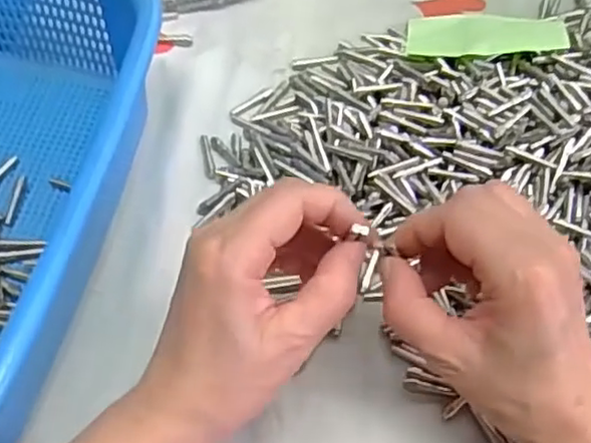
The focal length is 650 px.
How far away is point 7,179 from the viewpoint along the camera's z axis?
376 mm

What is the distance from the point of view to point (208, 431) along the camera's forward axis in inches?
9.59

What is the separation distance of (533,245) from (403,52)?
0.207m

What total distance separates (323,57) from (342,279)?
0.699ft

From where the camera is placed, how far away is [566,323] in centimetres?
23.0

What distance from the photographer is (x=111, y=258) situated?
0.346 metres

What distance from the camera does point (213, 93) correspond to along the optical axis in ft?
1.355

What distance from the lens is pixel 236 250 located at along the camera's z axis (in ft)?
0.788

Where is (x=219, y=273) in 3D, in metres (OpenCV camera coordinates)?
(-0.026, 0.020, 0.238)

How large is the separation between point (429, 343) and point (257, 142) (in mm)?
175

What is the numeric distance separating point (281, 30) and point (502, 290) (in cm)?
26.9

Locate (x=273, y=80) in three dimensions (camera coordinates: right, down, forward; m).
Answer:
(-0.011, -0.083, 0.418)

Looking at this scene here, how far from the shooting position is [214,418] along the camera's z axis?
0.798ft

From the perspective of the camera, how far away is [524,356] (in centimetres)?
22.9

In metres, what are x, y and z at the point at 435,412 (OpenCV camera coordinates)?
(0.068, 0.092, 0.298)

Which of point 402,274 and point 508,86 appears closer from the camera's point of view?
point 402,274

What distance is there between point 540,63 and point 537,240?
0.183 m

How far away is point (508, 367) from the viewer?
0.233 meters

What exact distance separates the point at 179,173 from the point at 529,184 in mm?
192
